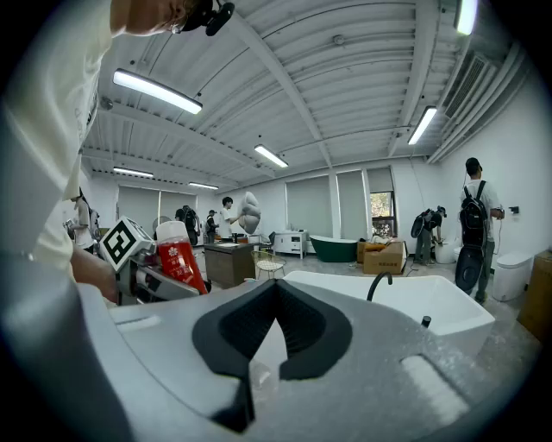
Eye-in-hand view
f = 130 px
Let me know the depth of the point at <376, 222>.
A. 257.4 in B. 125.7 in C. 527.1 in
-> B
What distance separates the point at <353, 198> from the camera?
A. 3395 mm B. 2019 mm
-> A
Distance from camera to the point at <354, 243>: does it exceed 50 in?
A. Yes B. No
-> A
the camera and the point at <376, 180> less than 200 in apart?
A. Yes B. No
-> A
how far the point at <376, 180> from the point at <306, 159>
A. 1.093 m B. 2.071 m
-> B
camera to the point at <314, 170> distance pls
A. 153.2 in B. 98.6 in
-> A
